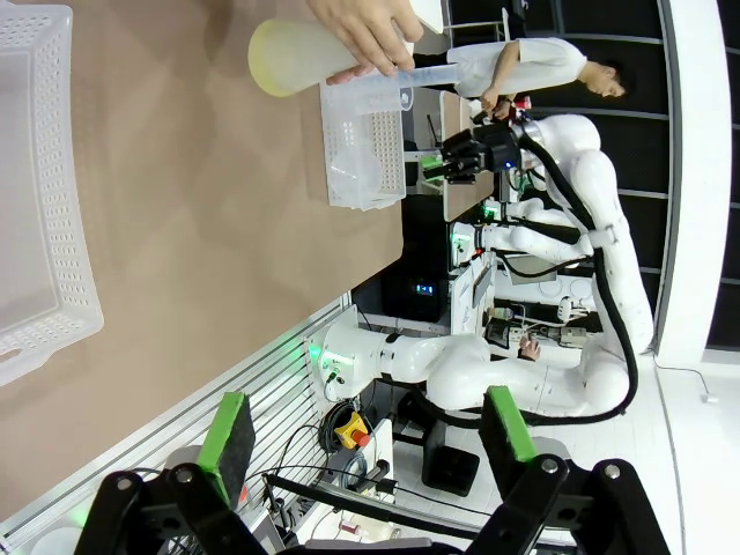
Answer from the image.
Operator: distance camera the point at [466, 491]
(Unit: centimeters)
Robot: 274.1
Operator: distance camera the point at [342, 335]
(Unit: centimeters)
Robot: 102.2
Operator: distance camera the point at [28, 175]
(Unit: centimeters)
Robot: 28.5
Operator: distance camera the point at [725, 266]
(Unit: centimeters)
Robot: 360.6
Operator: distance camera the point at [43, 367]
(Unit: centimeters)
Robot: 31.6
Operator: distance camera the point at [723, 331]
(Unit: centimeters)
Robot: 378.8
